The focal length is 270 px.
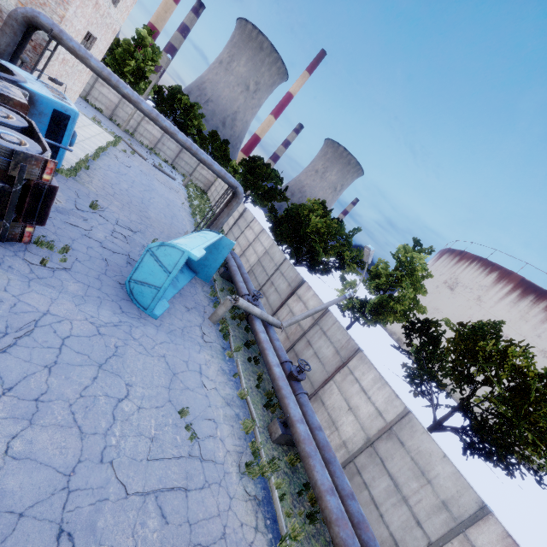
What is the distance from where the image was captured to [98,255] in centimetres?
1048

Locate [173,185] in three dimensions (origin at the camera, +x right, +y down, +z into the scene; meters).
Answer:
(-11.08, -9.75, 30.44)

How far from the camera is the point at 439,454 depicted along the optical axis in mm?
8367

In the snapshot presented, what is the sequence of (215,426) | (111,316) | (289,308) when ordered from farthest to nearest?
1. (289,308)
2. (111,316)
3. (215,426)

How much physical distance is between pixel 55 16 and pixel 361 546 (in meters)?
23.3

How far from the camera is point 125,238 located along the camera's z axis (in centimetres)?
1302

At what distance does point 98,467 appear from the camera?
522 cm

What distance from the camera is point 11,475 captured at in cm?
434

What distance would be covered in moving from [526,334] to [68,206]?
80632 mm

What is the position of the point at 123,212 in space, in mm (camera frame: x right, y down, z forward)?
(-8377, -3413, 15273)

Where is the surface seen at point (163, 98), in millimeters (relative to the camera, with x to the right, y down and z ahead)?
(-16590, -26401, 41312)

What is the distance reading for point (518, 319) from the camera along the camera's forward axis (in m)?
60.1

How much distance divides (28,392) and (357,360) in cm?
1060

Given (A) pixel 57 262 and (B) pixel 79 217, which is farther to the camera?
(B) pixel 79 217

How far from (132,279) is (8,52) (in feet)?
37.6

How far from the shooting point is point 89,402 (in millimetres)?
6039

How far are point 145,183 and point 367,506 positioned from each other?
25050 mm

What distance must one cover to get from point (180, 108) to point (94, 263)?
3983cm

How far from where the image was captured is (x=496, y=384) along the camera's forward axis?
10781 millimetres

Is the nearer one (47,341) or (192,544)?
(192,544)

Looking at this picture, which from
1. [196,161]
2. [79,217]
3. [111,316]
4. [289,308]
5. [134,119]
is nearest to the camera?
[111,316]

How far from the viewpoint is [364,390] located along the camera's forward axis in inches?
428

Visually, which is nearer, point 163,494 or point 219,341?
point 163,494
